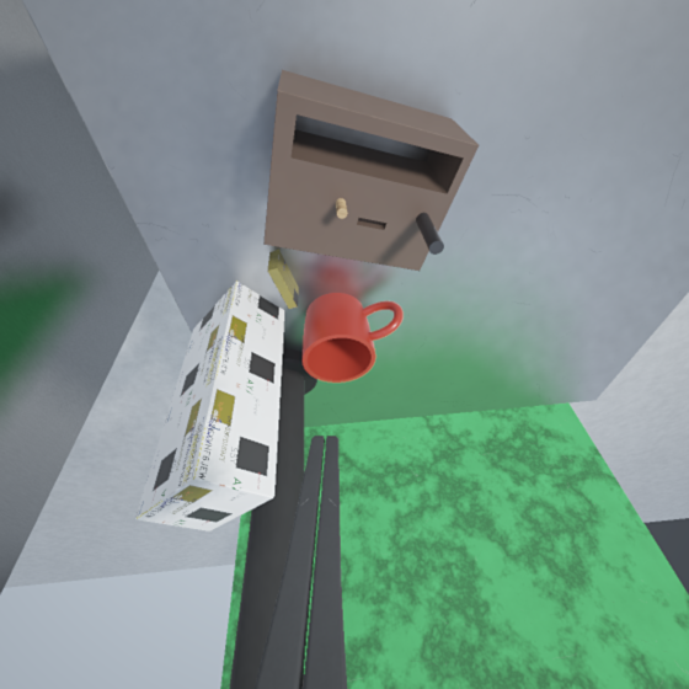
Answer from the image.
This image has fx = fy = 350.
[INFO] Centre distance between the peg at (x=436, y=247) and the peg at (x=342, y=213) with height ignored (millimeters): 66
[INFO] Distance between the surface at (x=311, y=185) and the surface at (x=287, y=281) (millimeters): 121
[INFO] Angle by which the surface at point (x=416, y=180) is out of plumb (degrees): 0
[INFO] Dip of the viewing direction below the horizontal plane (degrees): 43
